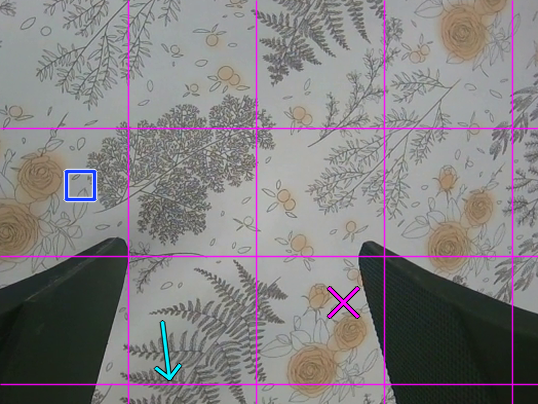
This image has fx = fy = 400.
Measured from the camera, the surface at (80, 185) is 0.258 m away.
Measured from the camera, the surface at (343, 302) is 0.312 m away.
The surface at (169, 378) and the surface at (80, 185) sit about 0.148 m from each other.
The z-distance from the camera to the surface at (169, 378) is 0.280 m.
